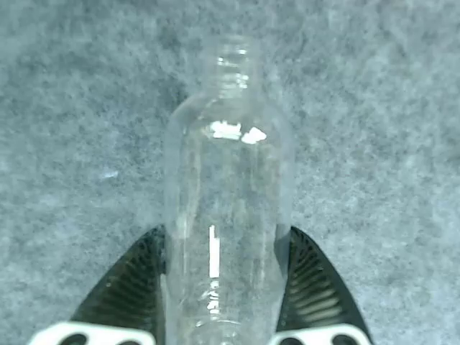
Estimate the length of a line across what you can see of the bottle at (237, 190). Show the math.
True size ≈ 4.9 cm
Endpoints: (165, 190), (292, 190)
Apparent size = 292 − 165 = 127 px
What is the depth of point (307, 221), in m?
0.129
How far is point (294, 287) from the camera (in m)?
0.091
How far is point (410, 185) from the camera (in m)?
0.126
